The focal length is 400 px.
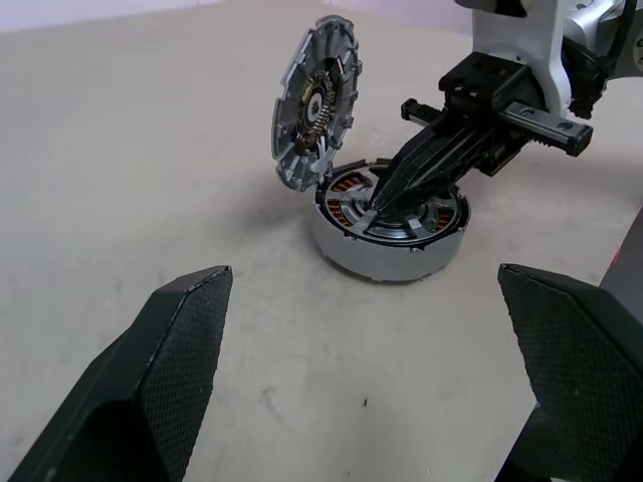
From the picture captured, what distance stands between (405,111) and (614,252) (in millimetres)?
173

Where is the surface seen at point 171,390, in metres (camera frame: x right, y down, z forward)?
(-0.025, 0.024, 0.066)

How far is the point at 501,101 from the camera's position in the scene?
0.197 metres

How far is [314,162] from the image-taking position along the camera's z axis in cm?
24.1

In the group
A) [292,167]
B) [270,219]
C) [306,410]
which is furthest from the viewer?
[270,219]

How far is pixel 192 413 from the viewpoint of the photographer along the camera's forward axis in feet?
0.244

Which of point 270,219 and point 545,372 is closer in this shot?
point 545,372

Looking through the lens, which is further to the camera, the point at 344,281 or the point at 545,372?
the point at 344,281

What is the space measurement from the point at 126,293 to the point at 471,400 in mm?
197

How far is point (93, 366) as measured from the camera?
6.2 cm

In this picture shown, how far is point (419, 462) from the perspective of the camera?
6.50 inches

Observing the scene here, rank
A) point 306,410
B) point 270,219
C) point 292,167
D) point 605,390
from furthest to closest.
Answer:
point 270,219 > point 292,167 > point 306,410 > point 605,390

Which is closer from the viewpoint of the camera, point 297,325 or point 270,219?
point 297,325

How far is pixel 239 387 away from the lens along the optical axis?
19.1 centimetres

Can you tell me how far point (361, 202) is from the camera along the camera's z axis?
0.808 ft

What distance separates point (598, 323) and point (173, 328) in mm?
73

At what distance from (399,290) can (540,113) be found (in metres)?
0.119

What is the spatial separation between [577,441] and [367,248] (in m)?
0.158

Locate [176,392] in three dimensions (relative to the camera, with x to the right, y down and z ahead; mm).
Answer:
(-25, 25, 68)

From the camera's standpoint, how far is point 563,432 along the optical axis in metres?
0.076

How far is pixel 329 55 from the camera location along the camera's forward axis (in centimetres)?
20.3

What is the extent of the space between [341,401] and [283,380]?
0.030 metres

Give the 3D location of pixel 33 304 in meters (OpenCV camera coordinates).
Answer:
(-0.165, 0.034, 0.225)
